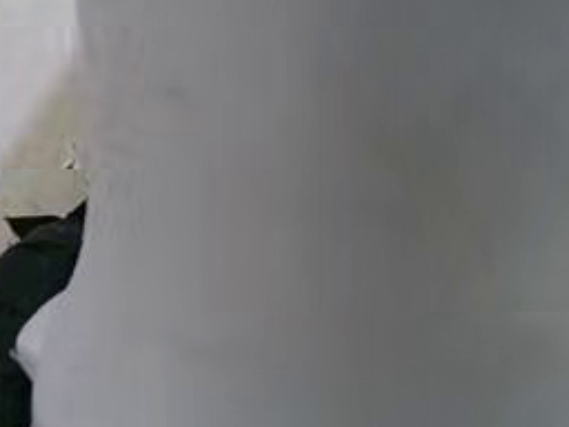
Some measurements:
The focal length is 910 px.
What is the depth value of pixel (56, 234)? 8.5 centimeters
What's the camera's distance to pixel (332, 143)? 6.1 centimeters
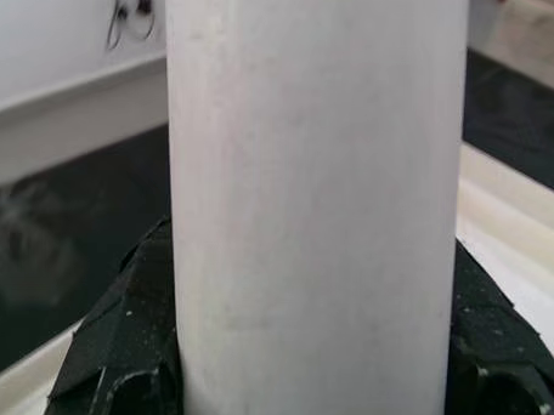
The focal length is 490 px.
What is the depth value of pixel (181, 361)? 6.4 centimeters
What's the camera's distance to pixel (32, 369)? 28.3 centimeters
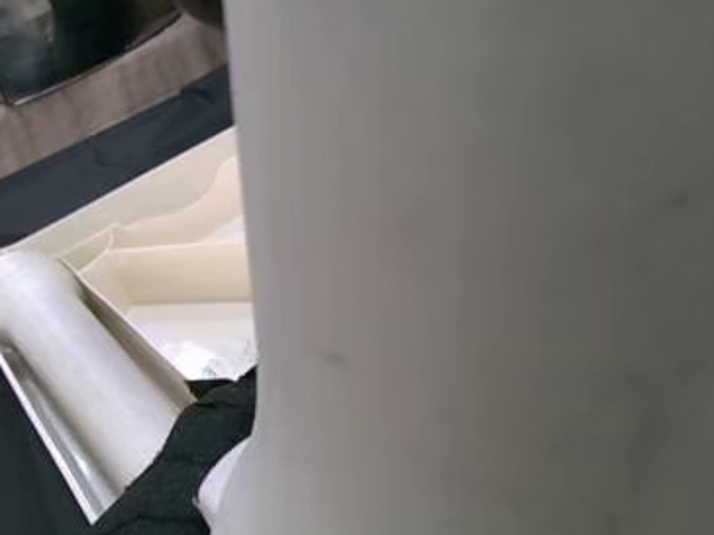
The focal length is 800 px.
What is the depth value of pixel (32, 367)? 36.8 centimeters
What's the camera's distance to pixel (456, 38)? 4.5 centimeters
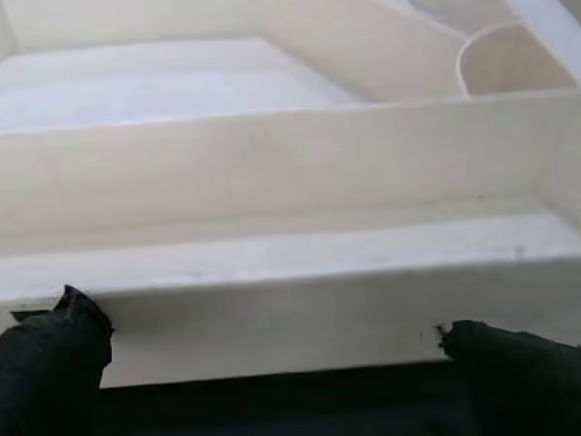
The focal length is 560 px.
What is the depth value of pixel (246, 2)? 23.4 centimeters
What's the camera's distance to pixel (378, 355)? 10.8 centimeters
